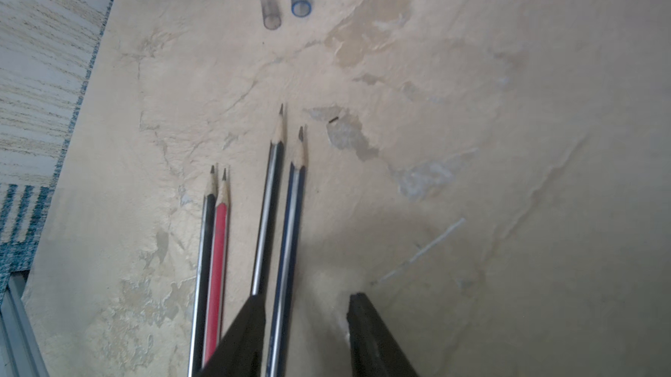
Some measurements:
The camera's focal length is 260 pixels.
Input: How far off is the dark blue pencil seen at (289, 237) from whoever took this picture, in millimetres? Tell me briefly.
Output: The distance from the camera to the dark blue pencil seen at (289, 237) is 117 mm.
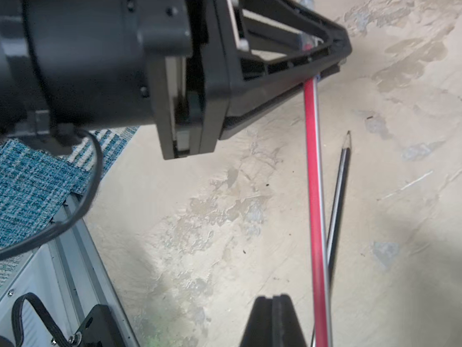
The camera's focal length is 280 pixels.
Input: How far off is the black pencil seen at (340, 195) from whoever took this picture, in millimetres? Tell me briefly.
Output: The distance from the camera to the black pencil seen at (340, 195) is 214 mm.
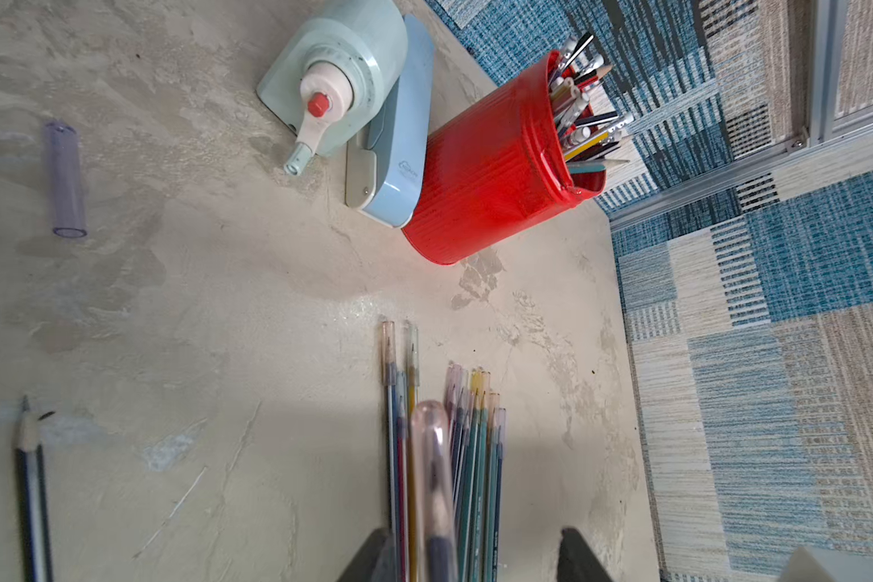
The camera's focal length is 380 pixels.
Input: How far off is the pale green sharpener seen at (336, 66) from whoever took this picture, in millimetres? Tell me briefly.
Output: The distance from the camera to the pale green sharpener seen at (336, 66) is 212 mm.
